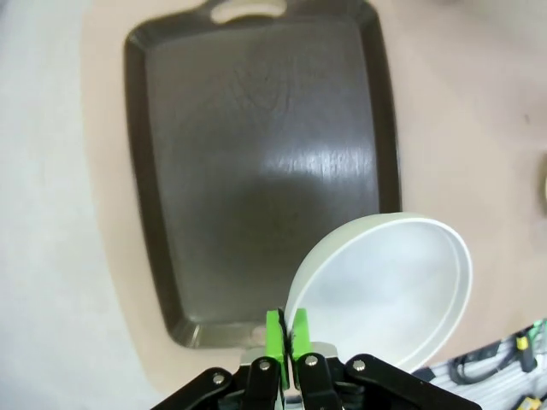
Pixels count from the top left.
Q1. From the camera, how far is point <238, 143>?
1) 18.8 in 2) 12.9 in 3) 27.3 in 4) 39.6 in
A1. 2) 12.9 in

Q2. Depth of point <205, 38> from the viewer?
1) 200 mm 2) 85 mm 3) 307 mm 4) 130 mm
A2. 3) 307 mm

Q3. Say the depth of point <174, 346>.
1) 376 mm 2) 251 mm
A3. 1) 376 mm

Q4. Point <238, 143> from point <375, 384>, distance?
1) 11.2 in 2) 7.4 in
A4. 1) 11.2 in

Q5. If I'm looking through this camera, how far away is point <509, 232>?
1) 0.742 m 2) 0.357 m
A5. 2) 0.357 m

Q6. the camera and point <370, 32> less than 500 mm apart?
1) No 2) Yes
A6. 2) Yes

